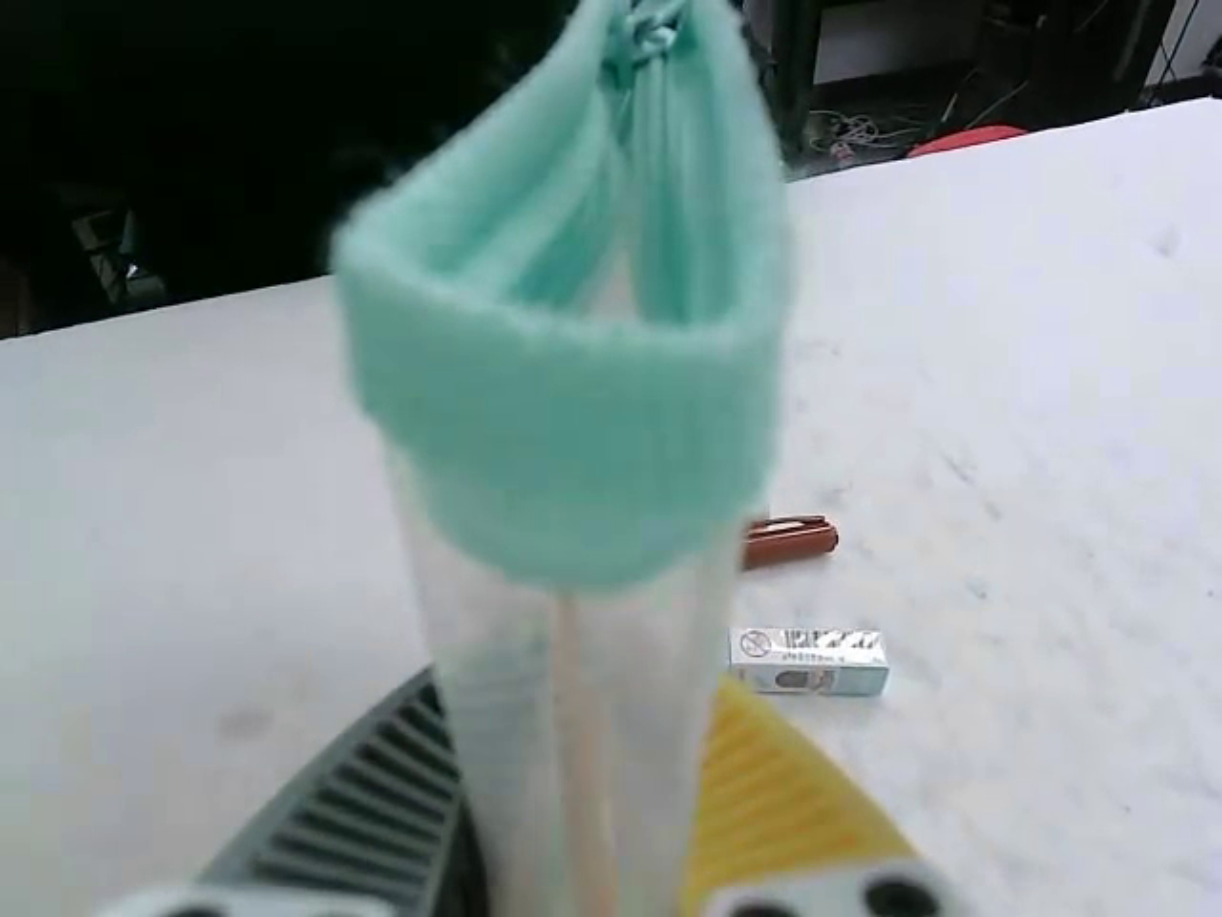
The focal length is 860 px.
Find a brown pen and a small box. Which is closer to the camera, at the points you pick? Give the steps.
Brown pen: at (787, 541), depth ≈ 33.0 cm
Small box: at (806, 661), depth ≈ 28.3 cm
Depths: 28.3 < 33.0
Closer: small box
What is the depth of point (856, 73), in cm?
230.8
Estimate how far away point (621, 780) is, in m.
0.118
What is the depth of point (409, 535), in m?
0.346
